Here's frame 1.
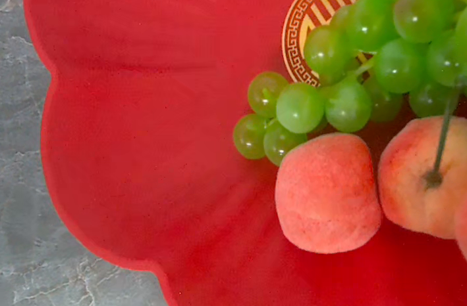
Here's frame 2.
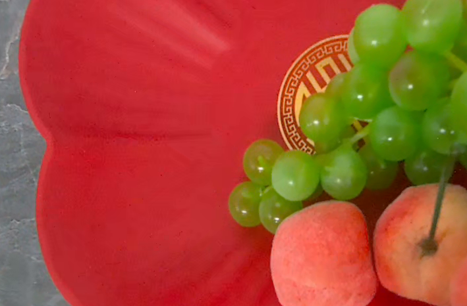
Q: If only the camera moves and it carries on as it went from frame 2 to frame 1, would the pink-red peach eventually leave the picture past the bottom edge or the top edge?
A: the top edge
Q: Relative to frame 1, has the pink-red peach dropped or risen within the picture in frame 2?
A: dropped
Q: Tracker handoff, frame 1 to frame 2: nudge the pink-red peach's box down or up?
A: down
